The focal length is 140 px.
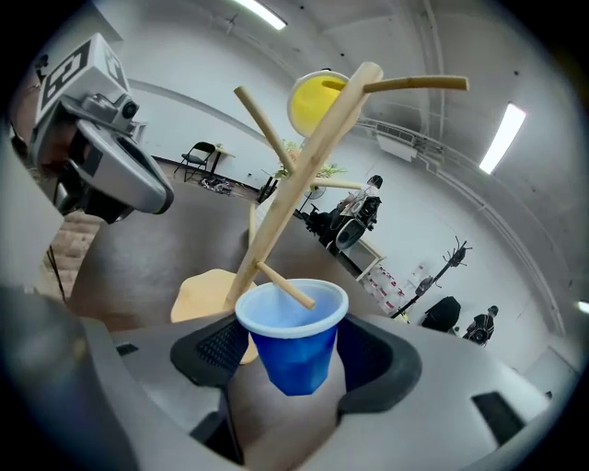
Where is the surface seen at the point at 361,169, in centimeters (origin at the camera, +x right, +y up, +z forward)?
(175.2, 188.9, 320.5)

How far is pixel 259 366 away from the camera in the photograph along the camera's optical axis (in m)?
0.148

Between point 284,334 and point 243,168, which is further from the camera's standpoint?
point 243,168

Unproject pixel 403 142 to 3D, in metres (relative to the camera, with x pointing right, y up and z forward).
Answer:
(2.161, 1.974, 1.977)

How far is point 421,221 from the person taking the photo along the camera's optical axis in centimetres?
224.4

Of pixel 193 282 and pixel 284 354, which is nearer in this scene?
pixel 284 354

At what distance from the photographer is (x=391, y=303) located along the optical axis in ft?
6.540

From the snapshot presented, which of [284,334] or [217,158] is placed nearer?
[284,334]

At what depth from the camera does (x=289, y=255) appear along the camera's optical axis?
44.1cm

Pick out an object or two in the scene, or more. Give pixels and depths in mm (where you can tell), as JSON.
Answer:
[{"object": "low peg", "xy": [285, 285], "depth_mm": 96}, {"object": "mug tree", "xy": [303, 175], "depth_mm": 99}, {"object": "blue cup", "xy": [293, 322]}]

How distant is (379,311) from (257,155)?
3.885 m

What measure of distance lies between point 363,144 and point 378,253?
10.200ft

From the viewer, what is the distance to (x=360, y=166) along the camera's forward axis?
322.1cm

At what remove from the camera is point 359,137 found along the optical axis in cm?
324.3

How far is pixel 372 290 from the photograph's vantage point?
245.7 cm

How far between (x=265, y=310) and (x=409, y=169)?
3919 mm

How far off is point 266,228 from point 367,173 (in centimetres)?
392.6

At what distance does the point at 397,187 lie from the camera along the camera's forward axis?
8.597ft
